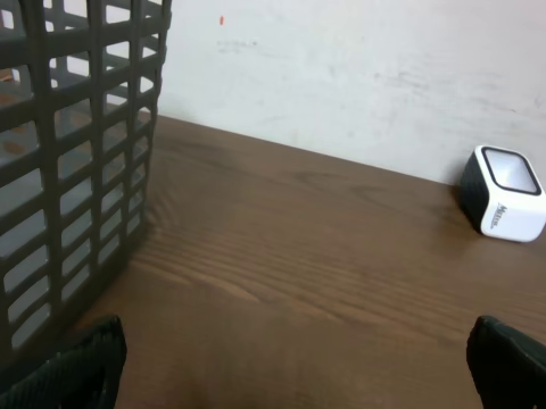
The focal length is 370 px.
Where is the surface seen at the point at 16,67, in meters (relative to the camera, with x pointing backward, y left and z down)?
(-0.144, 0.096, -0.052)

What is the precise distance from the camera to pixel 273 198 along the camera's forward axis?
45.9cm

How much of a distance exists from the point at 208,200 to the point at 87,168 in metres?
0.228

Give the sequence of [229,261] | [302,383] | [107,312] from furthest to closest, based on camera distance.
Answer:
[229,261] > [107,312] > [302,383]

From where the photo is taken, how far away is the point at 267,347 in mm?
280

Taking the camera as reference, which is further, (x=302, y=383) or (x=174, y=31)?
(x=174, y=31)

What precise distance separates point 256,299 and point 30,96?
223mm

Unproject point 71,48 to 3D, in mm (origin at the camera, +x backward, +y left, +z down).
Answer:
(-162, 86, -67)

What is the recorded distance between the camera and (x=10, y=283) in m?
0.185

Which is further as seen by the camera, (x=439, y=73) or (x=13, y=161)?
(x=439, y=73)

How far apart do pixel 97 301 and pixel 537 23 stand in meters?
0.601

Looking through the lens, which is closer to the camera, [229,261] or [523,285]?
[229,261]

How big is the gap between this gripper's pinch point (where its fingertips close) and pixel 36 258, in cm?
16.2

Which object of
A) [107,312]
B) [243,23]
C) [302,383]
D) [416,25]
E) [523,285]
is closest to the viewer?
[302,383]

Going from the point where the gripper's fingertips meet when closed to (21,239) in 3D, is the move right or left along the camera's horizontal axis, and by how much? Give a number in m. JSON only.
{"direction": "left", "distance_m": 0.121}

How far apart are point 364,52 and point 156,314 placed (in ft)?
1.434

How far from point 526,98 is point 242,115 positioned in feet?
1.379

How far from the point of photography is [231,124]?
607 millimetres

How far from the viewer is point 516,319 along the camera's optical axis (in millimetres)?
348

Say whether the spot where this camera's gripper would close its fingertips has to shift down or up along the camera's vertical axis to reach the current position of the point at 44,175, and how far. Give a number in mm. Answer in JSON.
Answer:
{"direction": "up", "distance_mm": 47}

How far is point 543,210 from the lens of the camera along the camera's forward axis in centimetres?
44.4

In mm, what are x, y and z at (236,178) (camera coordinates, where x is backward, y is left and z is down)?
(-482, 47, -33)

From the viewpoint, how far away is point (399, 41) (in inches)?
19.79

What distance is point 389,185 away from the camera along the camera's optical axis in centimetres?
54.3

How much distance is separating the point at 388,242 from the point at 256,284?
17.4 cm

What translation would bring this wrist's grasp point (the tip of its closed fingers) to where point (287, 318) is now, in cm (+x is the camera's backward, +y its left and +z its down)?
(-21.0, -0.7, 6.1)

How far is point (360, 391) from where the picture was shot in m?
0.260
